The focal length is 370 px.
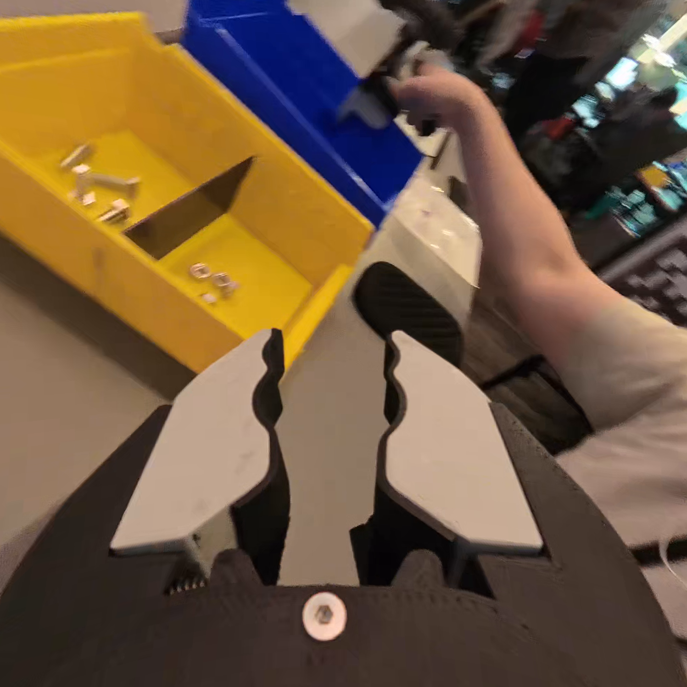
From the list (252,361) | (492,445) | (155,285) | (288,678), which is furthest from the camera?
(155,285)

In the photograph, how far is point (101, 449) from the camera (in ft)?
0.824

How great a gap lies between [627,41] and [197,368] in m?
2.018

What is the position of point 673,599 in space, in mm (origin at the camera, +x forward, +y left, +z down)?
(301, -272, 211)

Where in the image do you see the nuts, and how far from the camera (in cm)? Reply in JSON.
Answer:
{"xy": [220, 280], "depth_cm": 37.2}

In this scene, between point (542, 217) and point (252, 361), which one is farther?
point (542, 217)

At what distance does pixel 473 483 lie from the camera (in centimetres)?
7.2

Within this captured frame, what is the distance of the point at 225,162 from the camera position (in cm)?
38.9

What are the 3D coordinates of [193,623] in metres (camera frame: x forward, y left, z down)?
(0.047, 0.020, 0.037)

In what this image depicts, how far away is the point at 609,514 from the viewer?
0.375 metres

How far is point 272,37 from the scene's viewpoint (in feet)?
1.739

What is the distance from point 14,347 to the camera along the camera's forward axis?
9.88 inches

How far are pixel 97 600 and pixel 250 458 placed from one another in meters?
0.032

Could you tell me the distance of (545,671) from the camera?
0.044 meters

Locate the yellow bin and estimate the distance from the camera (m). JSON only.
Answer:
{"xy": [38, 223], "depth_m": 0.248}

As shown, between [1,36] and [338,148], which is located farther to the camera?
[338,148]

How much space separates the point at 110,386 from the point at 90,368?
0.020 metres

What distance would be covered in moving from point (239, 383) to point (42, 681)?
0.209ft

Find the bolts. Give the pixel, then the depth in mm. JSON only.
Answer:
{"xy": [116, 182], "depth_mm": 347}

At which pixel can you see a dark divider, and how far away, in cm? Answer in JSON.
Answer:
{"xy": [191, 209], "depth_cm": 32.7}

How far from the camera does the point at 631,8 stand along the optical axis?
1636mm
